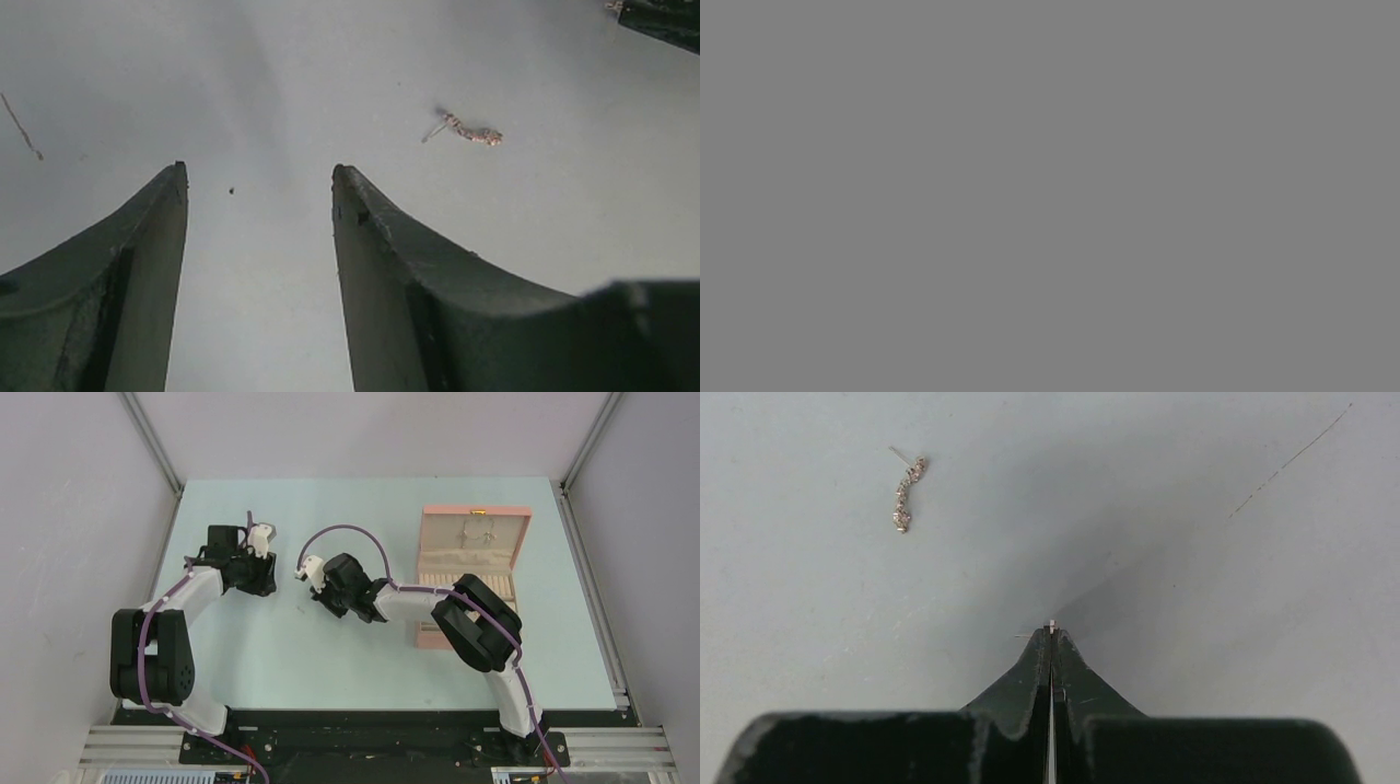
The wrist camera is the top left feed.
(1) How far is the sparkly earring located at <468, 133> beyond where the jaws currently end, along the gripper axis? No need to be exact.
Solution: 2 inches
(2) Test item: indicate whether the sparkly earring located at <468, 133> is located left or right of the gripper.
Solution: right
